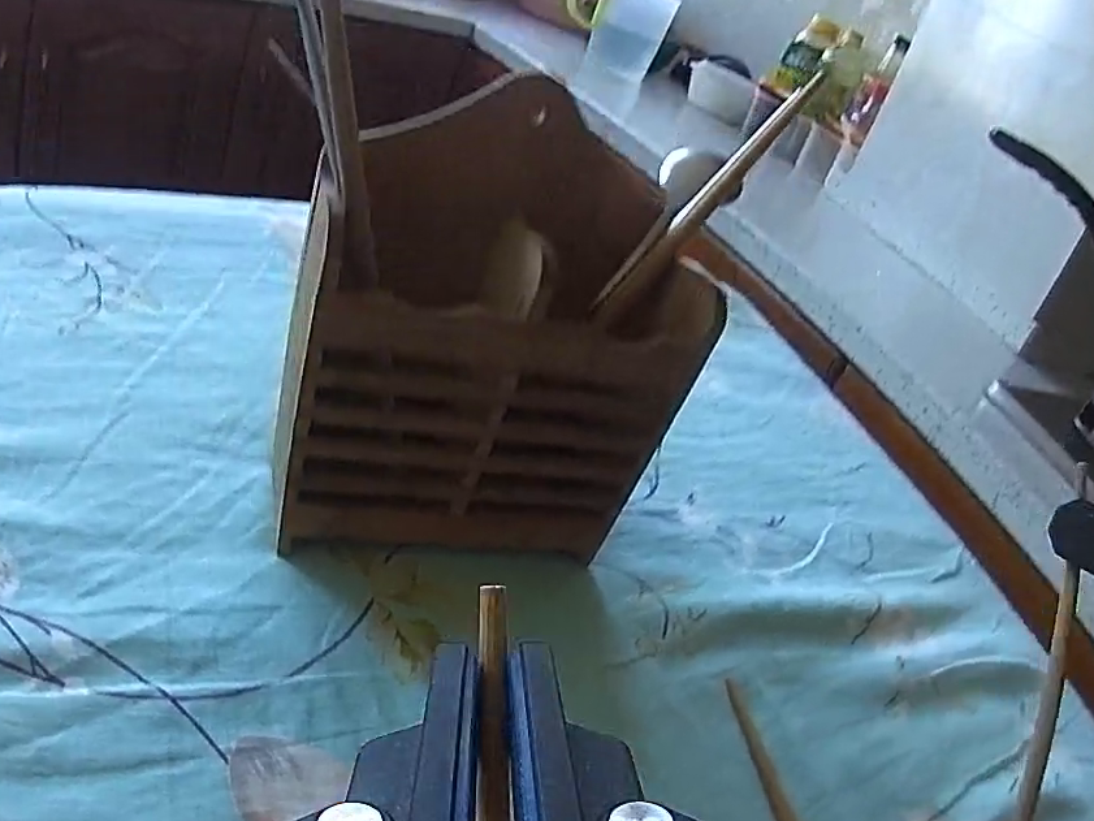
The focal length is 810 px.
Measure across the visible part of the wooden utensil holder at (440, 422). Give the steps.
True size: about 20.1 cm
Edges: (494, 549), (508, 78)
Size in pixels = sqrt((508 - 494)^2 + (549 - 78)^2) = 471 px
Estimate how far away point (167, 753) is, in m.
0.24
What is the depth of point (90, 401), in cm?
35.7
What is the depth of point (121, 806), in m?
0.22
